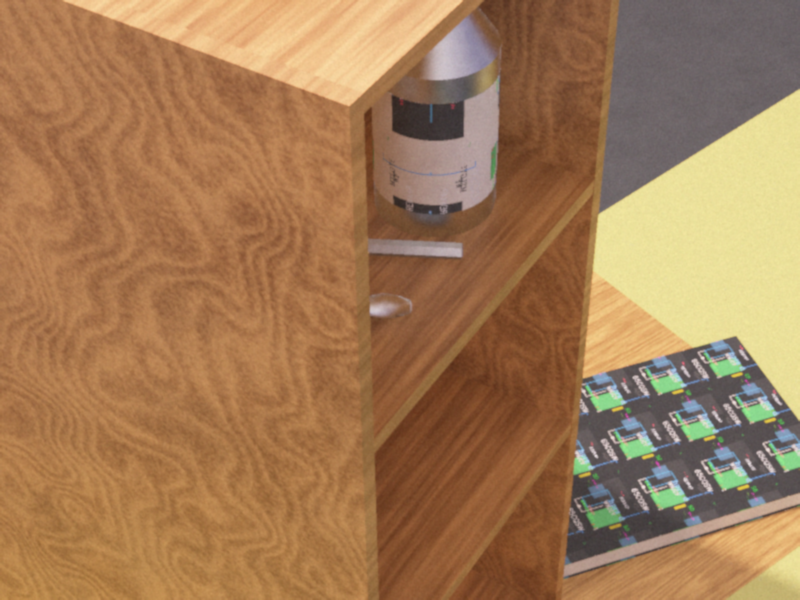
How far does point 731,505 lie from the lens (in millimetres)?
1159

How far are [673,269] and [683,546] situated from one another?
29.7cm

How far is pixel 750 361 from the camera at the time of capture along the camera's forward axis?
1265 millimetres

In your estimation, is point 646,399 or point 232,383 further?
point 646,399

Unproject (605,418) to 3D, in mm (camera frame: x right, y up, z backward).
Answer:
(155, -90, -1222)

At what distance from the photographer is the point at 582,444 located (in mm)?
1203

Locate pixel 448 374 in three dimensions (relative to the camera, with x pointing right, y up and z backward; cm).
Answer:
(3.0, -4.6, -100.6)

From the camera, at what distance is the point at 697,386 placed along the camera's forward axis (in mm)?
1245

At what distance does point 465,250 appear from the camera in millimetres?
808

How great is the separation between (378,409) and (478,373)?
273 mm

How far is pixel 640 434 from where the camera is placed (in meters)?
1.21

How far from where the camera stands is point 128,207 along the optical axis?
2.276 feet

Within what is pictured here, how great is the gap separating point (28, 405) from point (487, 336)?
0.28 meters

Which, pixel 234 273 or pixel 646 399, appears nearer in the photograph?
pixel 234 273

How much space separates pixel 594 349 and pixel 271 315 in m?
0.65

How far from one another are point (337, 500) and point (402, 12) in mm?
237

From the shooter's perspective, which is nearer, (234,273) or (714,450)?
(234,273)

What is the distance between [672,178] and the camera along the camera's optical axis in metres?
1.46

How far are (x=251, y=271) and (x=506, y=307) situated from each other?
0.981 ft

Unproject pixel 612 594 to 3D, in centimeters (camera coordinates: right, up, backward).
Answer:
(14.8, -20.5, -112.4)

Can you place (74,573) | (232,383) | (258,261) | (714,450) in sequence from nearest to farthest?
(258,261), (232,383), (74,573), (714,450)

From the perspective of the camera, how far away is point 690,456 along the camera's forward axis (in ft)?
3.92

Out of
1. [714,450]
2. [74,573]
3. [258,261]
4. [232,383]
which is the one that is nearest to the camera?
[258,261]
